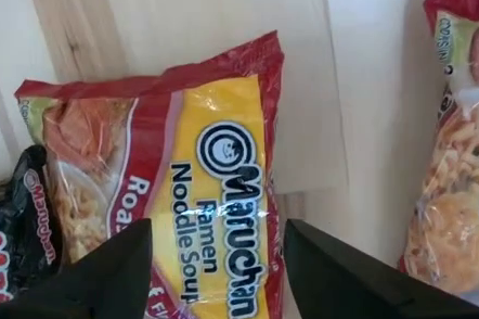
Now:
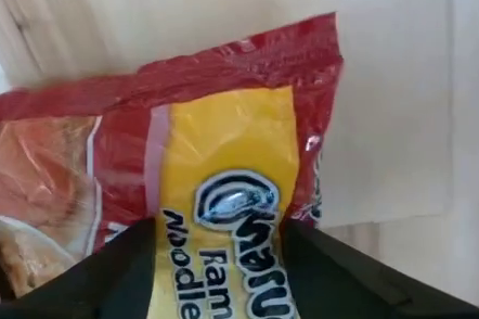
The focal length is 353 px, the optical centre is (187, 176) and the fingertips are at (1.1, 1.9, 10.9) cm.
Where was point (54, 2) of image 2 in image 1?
[97, 34]
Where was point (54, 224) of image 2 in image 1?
[97, 170]
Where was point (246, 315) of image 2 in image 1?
[223, 243]
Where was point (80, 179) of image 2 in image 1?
[120, 137]
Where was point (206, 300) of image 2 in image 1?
[197, 233]
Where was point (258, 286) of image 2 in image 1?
[233, 225]
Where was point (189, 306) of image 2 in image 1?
[184, 238]
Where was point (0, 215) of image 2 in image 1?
[61, 161]
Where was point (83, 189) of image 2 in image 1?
[120, 144]
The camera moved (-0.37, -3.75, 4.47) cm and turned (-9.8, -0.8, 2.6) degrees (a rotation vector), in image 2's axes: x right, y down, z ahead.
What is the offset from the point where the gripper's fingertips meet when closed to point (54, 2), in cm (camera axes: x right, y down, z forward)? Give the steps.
Same point in image 1: (97, 34)
Lens distortion: small
Without the rotation = (97, 34) rotated by (9.8, 0.8, -2.6) degrees = (86, -37)
Shift in y = -37 − 2 = -39 px
Pixels from centre = -37 − 176 = -213 px
Depth = (focal length × move down − pixels from centre × move ahead) ÷ shift = (353 × (-3.75) − (-213) × 4.47) ÷ (-39) = (-1323.75 − (-952.11)) ÷ (-39) = -371.64 ÷ (-39) = 9.5 cm
Right of the camera = (x − centre x) × depth ÷ focal length = (54 − 187) × 9.5 ÷ 353 = -3.6 cm
Down from the camera = (y − centre y) × depth ÷ focal length = (2 − 176) × 9.5 ÷ 353 = -4.7 cm
From the fingertips = (right, down, depth) − fingertips = (-3.6, -4.7, 9.5) − (1.1, 1.9, 10.9) = (-4.7, -6.6, -1.4) cm
If I closed now, would that point be between the fingertips? no
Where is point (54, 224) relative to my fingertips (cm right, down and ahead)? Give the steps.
Same point in image 1: (97, 170)
Lens distortion: small
Without the rotation = (97, 170) rotated by (9.8, 0.8, -2.6) degrees = (99, 113)
Shift in y = 113 − 224 = -111 px
Pixels from centre = 113 − 176 = -63 px
Depth = (focal length × move down − pixels from centre × move ahead) ÷ shift = (353 × (-3.75) − (-63) × 4.47) ÷ (-111) = (-1323.75 − (-281.61)) ÷ (-111) = -1042.14 ÷ (-111) = 9.4 cm
Right of the camera = (x − centre x) × depth ÷ focal length = (54 − 187) × 9.4 ÷ 353 = -3.5 cm
Down from the camera = (y − centre y) × depth ÷ focal length = (224 − 176) × 9.4 ÷ 353 = 1.3 cm
From the fingertips = (right, down, depth) − fingertips = (-3.5, 1.3, 9.4) − (1.1, 1.9, 10.9) = (-4.6, -0.6, -1.5) cm
If I closed now, would that point be between the fingertips? maybe
